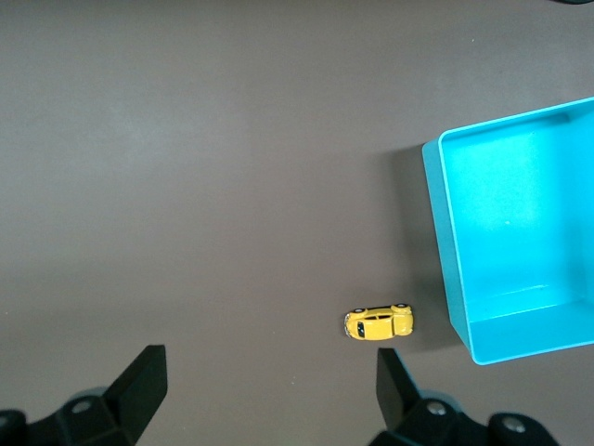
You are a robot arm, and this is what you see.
* **lateral correction for the car at (378, 322):** Right.
* **forward distance from the jaw tips along the gripper's pointing direction to the car at (378, 322):** 38 centimeters.
